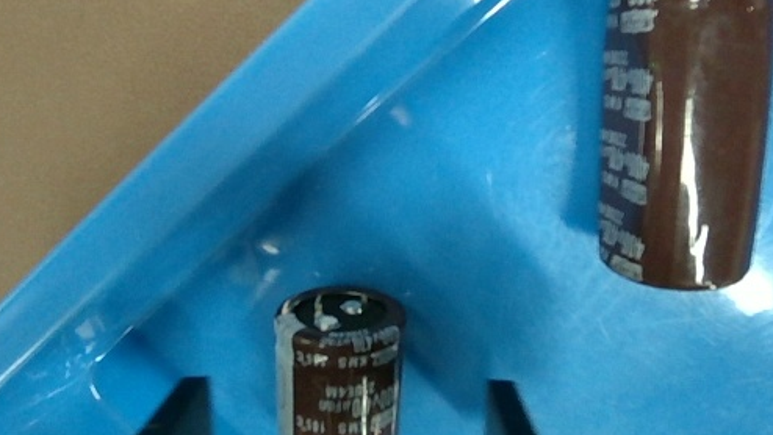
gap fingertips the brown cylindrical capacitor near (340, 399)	4.0 cm
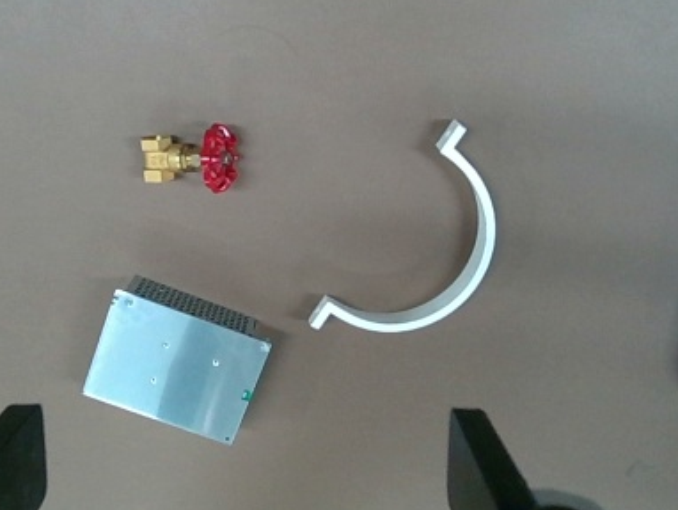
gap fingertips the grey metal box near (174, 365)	39.9 cm
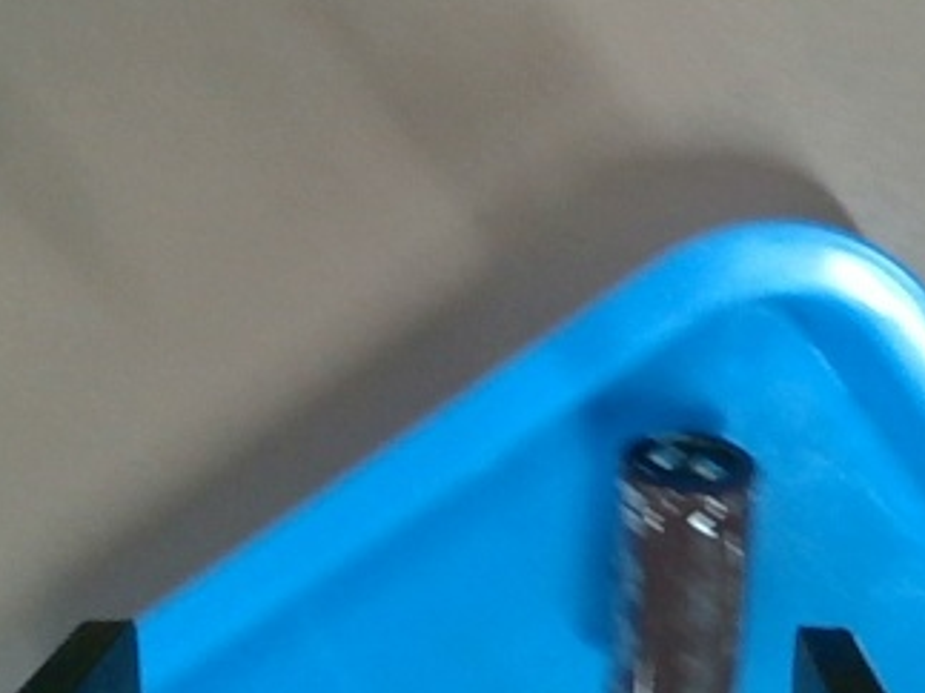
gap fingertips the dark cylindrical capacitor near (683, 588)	7.2 cm
